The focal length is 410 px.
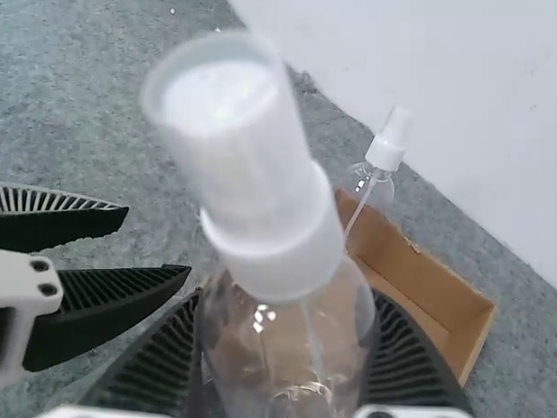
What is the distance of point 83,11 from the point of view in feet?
1.708

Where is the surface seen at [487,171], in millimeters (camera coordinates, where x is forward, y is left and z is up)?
(418, -217, 38)

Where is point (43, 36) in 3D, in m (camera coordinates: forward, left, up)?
(0.460, 0.260, 0.191)

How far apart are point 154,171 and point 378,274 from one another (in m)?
0.217

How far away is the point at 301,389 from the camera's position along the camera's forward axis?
0.329ft

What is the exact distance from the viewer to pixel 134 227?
32.1cm

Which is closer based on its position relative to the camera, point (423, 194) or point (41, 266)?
point (41, 266)

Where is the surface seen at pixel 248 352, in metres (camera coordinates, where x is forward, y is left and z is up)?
(0.100, 0.007, -0.035)

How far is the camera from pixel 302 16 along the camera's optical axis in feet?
1.731

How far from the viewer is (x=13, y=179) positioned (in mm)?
321

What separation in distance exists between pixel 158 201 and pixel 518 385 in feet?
1.070

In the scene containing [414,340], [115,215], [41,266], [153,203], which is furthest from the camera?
[153,203]

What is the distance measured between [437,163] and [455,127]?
45mm

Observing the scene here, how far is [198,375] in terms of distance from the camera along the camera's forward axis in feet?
0.319

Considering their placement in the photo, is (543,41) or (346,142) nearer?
(543,41)

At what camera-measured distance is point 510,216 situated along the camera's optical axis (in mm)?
416

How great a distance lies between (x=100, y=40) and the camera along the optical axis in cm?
48.6

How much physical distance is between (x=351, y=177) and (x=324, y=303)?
208 millimetres

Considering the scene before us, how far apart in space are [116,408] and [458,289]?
0.287m

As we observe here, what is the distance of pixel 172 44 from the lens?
1.722ft

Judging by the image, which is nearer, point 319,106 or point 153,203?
point 153,203

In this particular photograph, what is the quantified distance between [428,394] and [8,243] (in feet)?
0.557

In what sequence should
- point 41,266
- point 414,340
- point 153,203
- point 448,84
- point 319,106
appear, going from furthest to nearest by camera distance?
point 319,106 > point 448,84 > point 153,203 > point 41,266 > point 414,340
